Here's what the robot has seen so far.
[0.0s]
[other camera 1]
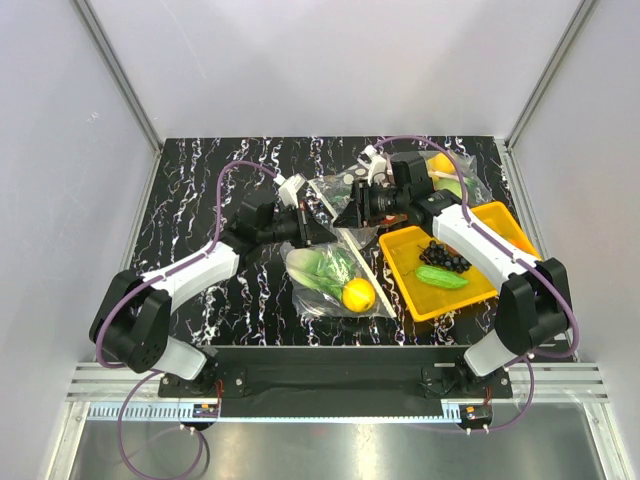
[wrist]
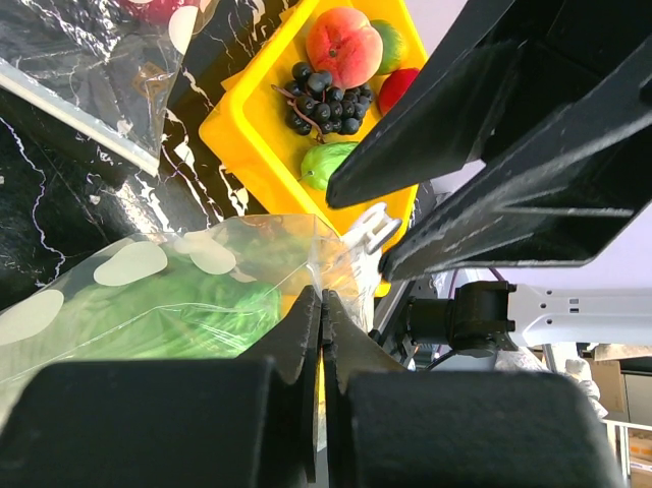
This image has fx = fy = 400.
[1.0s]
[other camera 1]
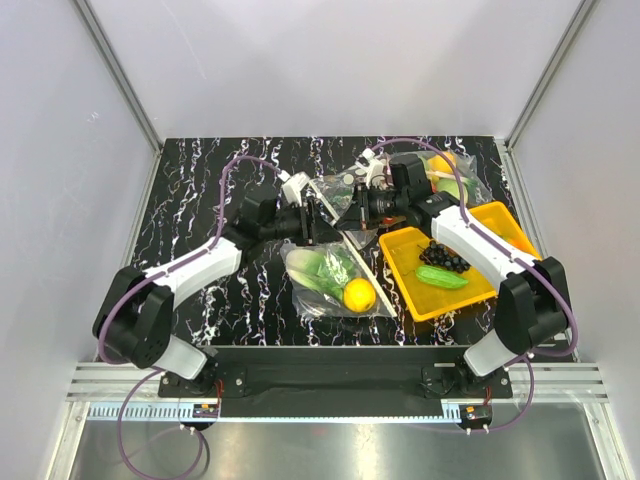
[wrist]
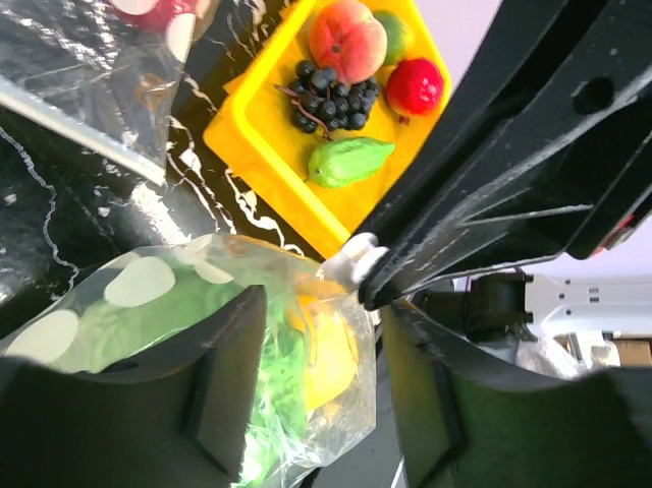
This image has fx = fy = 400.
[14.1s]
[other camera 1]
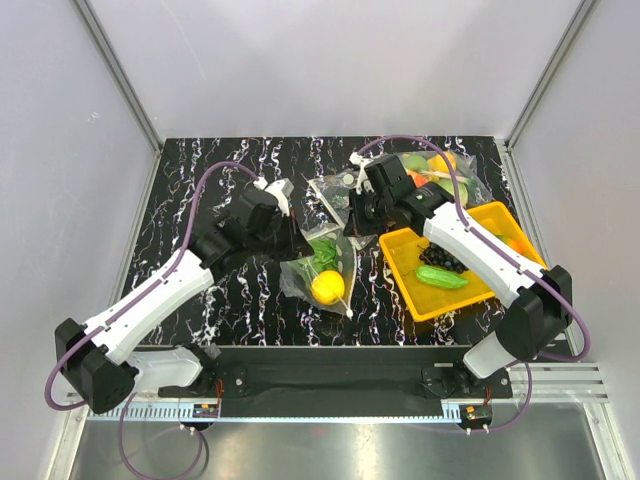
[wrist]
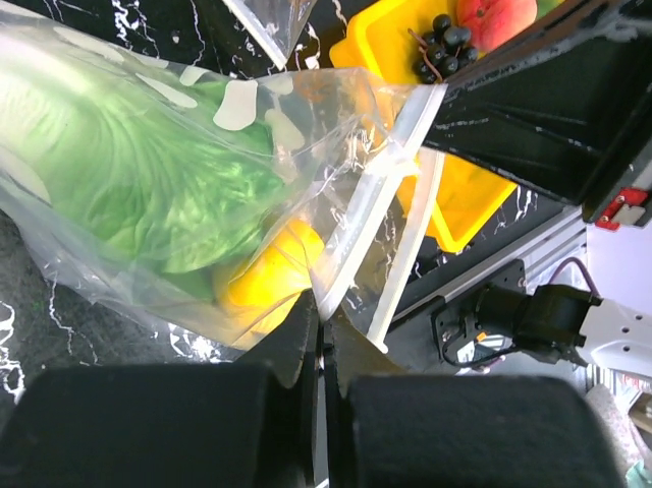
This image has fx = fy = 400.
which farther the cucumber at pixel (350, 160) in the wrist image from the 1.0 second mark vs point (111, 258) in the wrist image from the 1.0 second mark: the cucumber at pixel (350, 160) in the wrist image from the 1.0 second mark
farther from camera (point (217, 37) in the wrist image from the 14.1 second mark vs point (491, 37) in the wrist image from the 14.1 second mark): point (491, 37) in the wrist image from the 14.1 second mark
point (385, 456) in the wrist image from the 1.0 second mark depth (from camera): 0.460 m
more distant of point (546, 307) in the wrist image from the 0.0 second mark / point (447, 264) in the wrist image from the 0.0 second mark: point (546, 307) in the wrist image from the 0.0 second mark
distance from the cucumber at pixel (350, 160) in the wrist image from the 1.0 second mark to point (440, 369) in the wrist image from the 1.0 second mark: 0.334 m
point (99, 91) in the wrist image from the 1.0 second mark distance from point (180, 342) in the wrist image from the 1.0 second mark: 0.214 m
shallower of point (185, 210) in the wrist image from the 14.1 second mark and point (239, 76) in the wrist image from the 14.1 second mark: point (185, 210) in the wrist image from the 14.1 second mark
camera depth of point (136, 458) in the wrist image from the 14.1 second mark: 0.029 m
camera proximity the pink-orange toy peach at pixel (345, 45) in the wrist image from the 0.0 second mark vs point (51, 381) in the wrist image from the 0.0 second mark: point (51, 381) in the wrist image from the 0.0 second mark
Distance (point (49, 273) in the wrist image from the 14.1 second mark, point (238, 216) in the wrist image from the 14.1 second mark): 0.166 m
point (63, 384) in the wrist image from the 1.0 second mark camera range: 0.040 m
